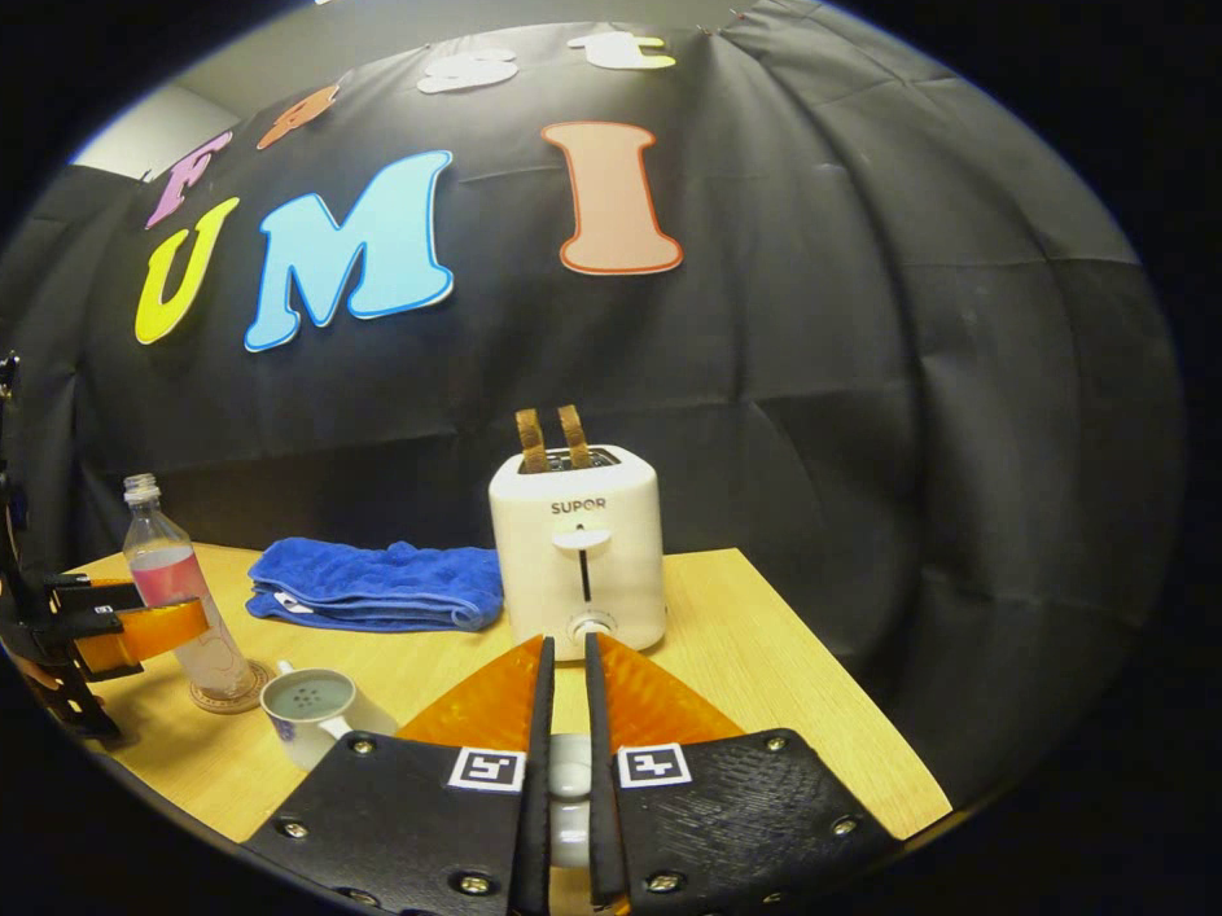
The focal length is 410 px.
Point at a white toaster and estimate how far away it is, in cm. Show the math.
Position in the image: (577, 516)
Endpoints: (499, 563), (661, 542)
Size in the image = √((661 - 499)² + (563 - 542)²) = 163 px
True size ≈ 11.5 cm
Distance from the camera = focal length · true size / size in the image = 410 · 11.5 / 163 = 28.9 cm
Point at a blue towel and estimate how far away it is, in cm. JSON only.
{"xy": [340, 587], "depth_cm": 37.9}
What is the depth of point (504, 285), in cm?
46.8
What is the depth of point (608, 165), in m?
0.45
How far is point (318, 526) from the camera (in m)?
0.52
